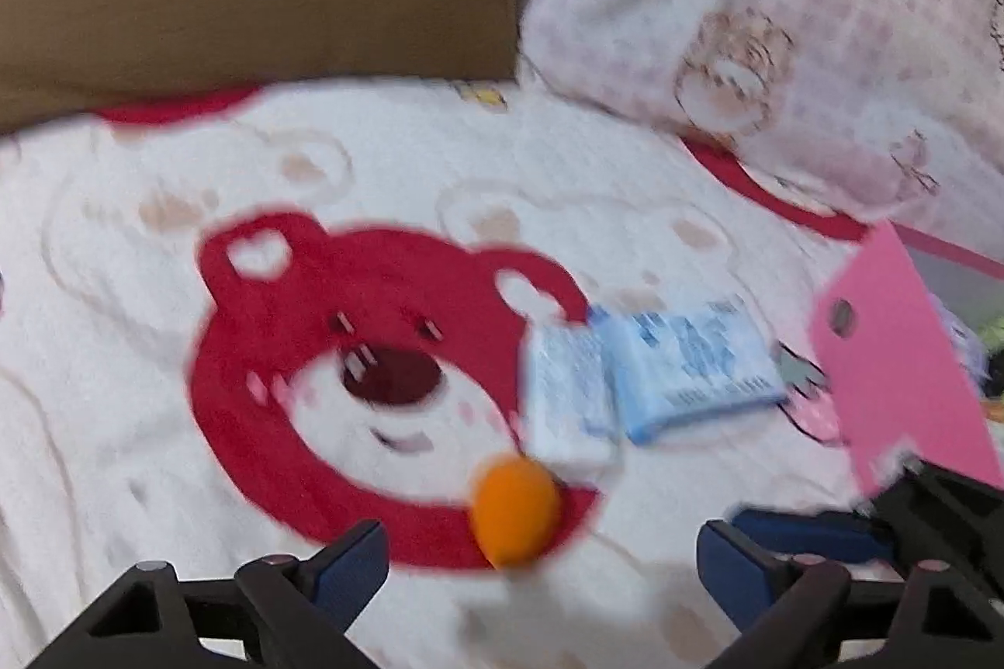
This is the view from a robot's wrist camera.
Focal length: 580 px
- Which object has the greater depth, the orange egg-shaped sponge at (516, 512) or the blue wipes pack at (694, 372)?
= blue wipes pack
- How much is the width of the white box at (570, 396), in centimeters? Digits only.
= 5
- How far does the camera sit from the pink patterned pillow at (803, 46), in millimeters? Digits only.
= 411
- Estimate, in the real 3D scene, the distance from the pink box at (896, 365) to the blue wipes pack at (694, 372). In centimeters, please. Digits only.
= 13
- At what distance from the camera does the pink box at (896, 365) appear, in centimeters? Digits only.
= 31
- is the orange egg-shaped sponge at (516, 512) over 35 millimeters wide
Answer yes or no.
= Yes.
